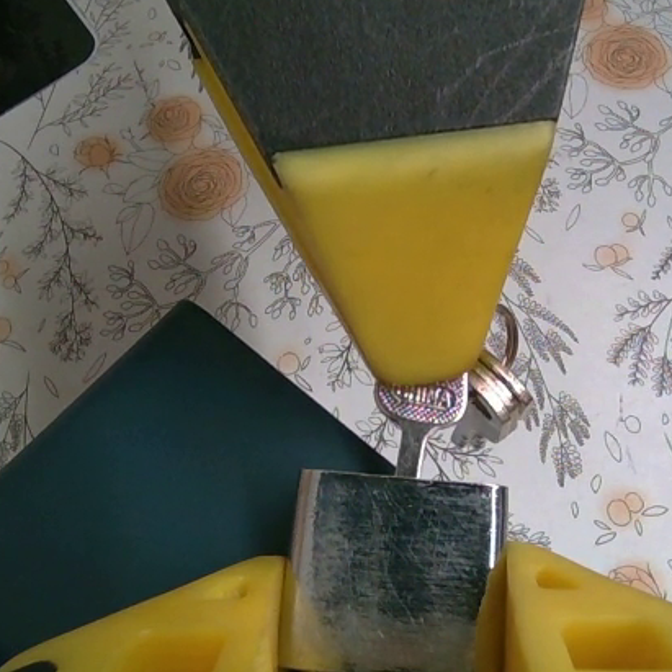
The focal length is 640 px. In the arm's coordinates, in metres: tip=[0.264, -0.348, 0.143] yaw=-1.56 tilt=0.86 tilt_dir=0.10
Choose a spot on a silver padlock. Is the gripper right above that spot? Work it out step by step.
Silver padlock: pixel (396, 574)
Going straight down, the gripper lands at: (388, 585)
Offset right in the image ≈ 0.002 m
Offset up in the image ≈ 0.000 m
Image right, in the arm's axes = (cos(yaw), sin(yaw)) = (cos(-1.56), sin(-1.56)) = (0.011, -1.000)
Image up, in the arm's axes = (-sin(yaw), cos(yaw)) = (1.000, 0.011)
Move = offset right · image right + offset up · image up = 0.002 · (0.011, -1.000) + 0.000 · (1.000, 0.011) = (0.000, -0.002) m
Target = tip + move = (0.264, -0.348) + (0.000, -0.002) = (0.264, -0.350) m
Distance to move = √(0.000² + (-0.002)²) = 0.002 m
Lined up (within 0.02 m)? 0.002 < 0.02, so yes
